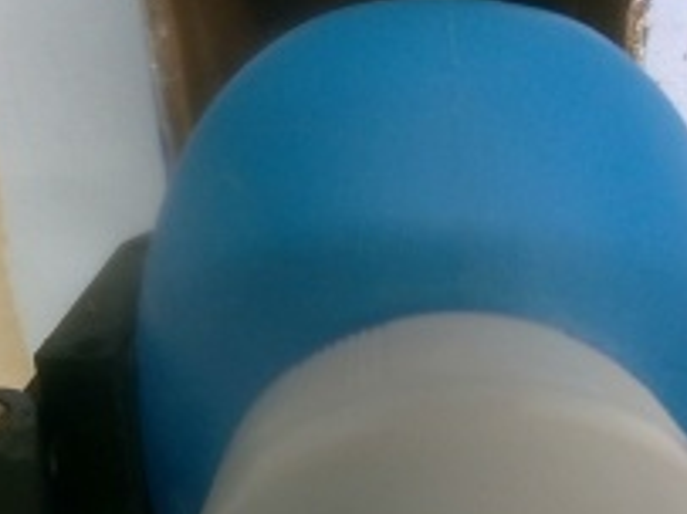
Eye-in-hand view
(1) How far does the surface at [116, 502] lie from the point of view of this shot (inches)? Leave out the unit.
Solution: 3.6
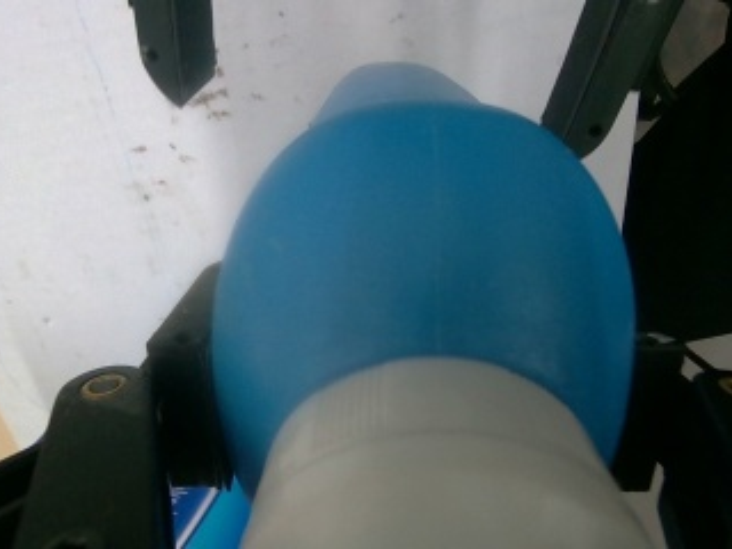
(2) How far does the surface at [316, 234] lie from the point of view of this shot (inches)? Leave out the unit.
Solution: 2.7
